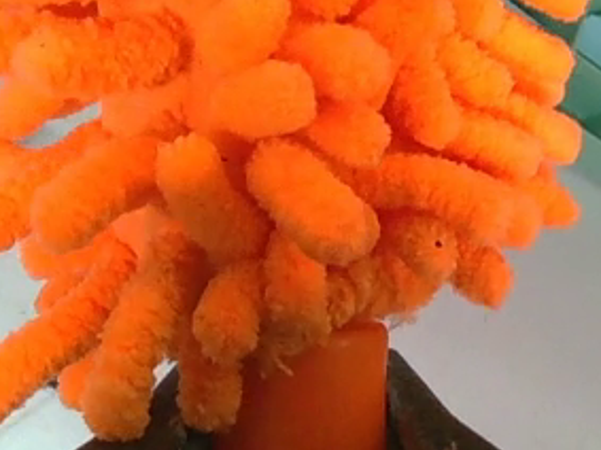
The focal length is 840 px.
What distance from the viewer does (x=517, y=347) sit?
1.858ft

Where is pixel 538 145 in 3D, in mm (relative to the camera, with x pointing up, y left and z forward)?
(11, -34, 119)

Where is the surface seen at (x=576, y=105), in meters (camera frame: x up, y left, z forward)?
(0.079, -0.182, 0.555)

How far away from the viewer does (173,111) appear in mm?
104

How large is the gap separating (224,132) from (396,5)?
0.087 ft

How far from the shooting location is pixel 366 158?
0.334ft

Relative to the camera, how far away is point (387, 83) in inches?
4.01

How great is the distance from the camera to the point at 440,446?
0.095m

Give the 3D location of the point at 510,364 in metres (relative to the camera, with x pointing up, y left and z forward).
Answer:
(-0.094, -0.142, 0.562)

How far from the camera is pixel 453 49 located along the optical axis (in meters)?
0.112

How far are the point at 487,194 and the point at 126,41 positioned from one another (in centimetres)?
4.9

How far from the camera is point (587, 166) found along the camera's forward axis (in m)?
0.593

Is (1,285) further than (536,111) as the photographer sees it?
Yes

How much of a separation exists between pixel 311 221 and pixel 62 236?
1.17 inches

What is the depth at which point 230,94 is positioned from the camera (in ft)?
0.323

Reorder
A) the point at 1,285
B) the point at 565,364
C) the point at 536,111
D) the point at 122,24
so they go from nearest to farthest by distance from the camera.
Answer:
the point at 122,24 → the point at 536,111 → the point at 1,285 → the point at 565,364

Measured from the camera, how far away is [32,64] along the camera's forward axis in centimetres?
9.9

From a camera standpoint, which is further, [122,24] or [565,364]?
[565,364]

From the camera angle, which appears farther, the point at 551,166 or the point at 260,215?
the point at 551,166

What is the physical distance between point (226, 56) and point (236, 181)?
15 millimetres

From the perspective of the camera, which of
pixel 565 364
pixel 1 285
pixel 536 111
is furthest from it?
pixel 565 364

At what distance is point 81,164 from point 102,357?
23 mm

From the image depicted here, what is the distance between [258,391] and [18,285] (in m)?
0.356
